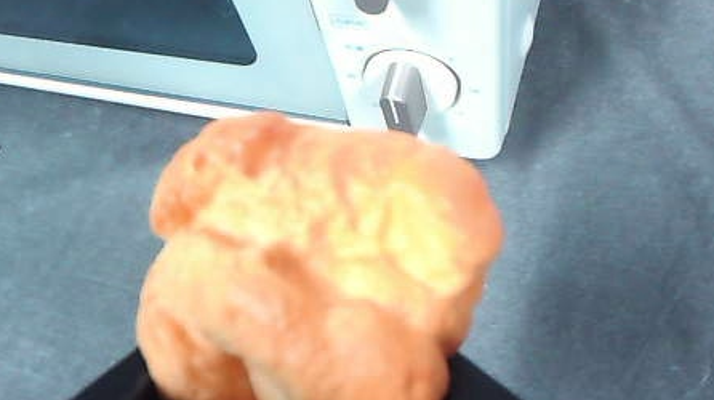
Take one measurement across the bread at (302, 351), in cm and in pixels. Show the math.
True size ≈ 4.1 cm
Endpoints: (137, 332), (449, 369)
Size in the image = sqrt((449 - 137)^2 + (369 - 332)^2) = 314 px
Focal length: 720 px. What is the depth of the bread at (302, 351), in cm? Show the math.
Depth = focal length * true size / size in the image = 720 * 4.1 / 314 = 9.4 cm
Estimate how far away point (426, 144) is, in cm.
10.2
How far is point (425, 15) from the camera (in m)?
0.24
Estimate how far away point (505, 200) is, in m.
0.32
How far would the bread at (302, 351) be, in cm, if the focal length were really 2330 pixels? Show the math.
Depth = focal length * true size / size in the image = 2330 * 4.1 / 314 = 30.4 cm
